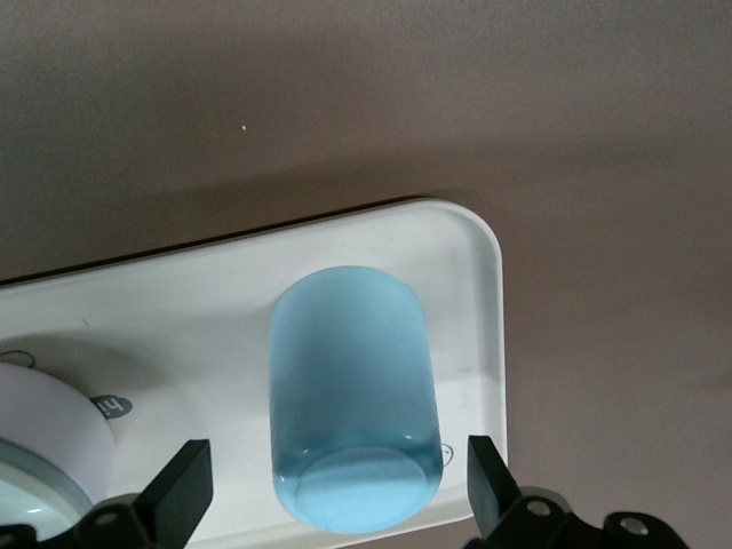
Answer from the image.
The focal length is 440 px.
What's the z-distance of the white bowl-like cup seen at column 47, row 442 from the camera? Use inches.
=> 6.9 inches
What's the z-distance of the point at column 556, row 391 from the camera? Use inches.
=> 9.9 inches
What's the z-distance of the light blue cup seen at column 349, row 395 from the camera? Use inches.
=> 5.6 inches
